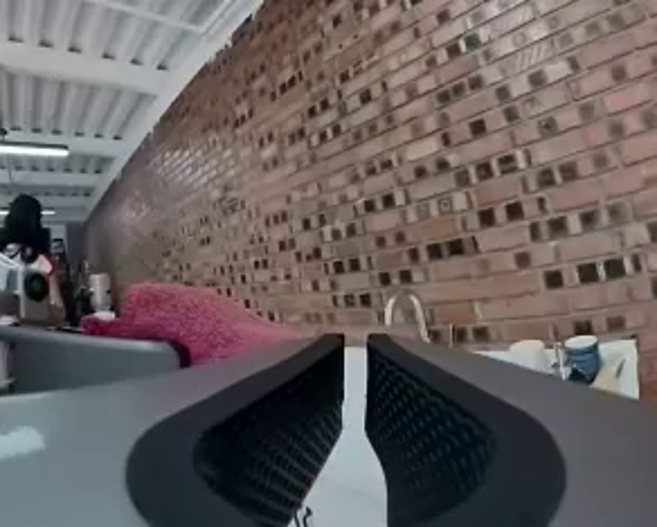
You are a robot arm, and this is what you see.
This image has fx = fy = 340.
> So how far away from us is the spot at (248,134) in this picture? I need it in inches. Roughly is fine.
~62 inches
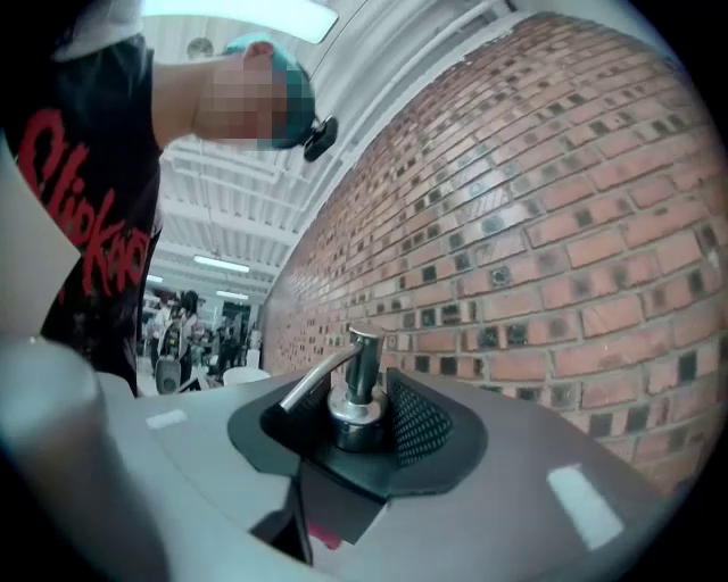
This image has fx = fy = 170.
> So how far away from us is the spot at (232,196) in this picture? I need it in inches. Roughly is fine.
~75 inches
